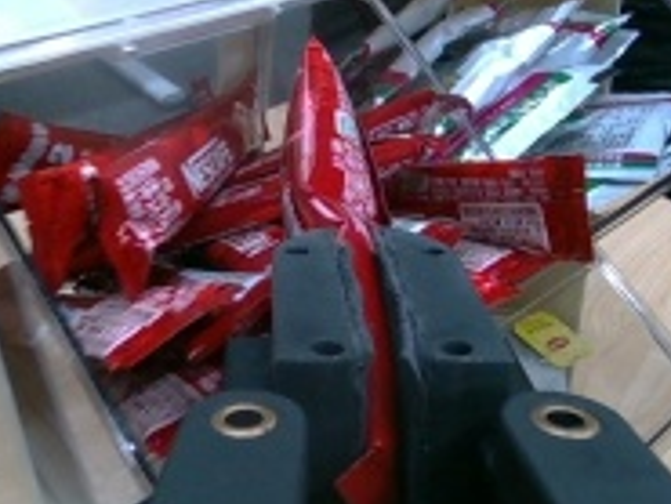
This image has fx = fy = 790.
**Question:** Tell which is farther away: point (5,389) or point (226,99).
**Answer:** Point (226,99)

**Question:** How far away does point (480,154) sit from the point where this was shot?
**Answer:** Around 9.4in

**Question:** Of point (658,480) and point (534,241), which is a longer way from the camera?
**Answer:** Point (534,241)

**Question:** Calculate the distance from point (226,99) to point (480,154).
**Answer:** Around 3.0in

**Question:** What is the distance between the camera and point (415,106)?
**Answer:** Around 7.9in

